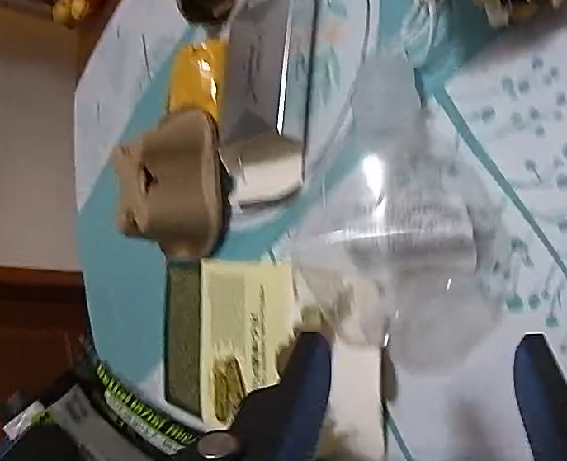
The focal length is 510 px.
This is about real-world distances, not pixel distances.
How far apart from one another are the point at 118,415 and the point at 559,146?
187 mm

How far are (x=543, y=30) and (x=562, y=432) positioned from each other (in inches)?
6.77

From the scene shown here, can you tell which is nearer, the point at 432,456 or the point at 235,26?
the point at 432,456

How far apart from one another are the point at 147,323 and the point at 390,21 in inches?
12.52

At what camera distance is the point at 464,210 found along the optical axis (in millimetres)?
203

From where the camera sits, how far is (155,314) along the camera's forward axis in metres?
0.419

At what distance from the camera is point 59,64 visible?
2.929m

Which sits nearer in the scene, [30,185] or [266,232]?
[266,232]

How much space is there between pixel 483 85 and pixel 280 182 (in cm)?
13.1

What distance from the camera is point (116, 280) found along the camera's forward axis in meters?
0.490

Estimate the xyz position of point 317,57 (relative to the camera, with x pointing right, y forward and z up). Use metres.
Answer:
(0.016, 0.284, 0.100)

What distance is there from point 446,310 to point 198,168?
7.35 inches

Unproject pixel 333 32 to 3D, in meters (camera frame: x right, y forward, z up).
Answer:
(0.025, 0.276, 0.113)

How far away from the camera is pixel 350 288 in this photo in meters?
0.236

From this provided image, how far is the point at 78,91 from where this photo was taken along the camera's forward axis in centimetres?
67.5

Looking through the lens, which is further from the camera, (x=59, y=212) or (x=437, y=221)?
(x=59, y=212)

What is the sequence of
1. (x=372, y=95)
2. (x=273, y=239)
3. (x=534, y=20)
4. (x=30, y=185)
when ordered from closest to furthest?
(x=534, y=20), (x=372, y=95), (x=273, y=239), (x=30, y=185)

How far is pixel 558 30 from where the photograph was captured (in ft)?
0.576

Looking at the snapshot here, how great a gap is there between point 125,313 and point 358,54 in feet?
1.094

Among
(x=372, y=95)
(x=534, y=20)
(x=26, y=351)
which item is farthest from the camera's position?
(x=26, y=351)

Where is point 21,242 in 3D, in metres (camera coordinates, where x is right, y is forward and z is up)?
(-1.326, 2.300, -0.063)

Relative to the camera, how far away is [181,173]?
12.67 inches

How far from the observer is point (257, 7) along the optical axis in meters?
0.295
